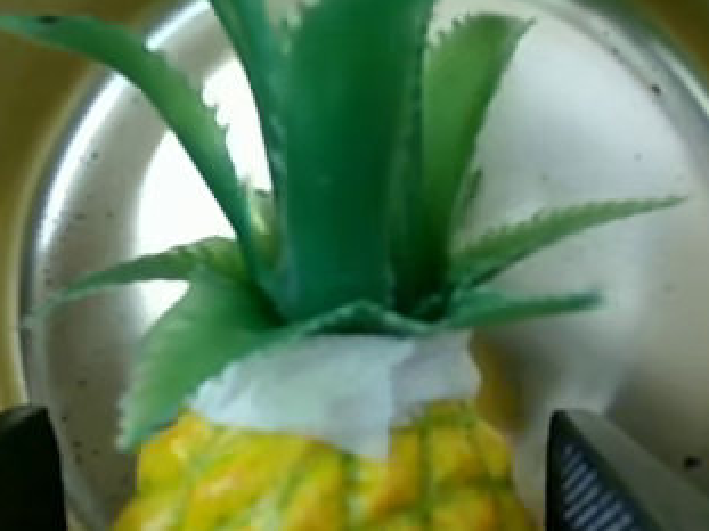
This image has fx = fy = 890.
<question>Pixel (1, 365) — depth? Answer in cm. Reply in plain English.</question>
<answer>14.9 centimeters from the camera.</answer>
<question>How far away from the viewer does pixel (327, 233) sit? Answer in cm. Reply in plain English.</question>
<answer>Approximately 9.9 centimeters.</answer>
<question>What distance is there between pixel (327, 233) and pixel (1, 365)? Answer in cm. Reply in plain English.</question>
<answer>Roughly 7.7 centimeters.</answer>
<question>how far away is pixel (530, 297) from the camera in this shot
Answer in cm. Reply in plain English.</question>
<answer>Somewhere near 14.0 centimeters.</answer>
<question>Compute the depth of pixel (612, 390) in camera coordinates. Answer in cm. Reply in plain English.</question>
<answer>Pixel (612, 390) sits about 14.4 centimeters away.</answer>
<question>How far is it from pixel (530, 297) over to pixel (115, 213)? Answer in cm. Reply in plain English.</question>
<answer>7.1 centimeters or so.</answer>
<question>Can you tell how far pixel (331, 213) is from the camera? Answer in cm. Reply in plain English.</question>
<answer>Looks like 9.8 centimeters.</answer>
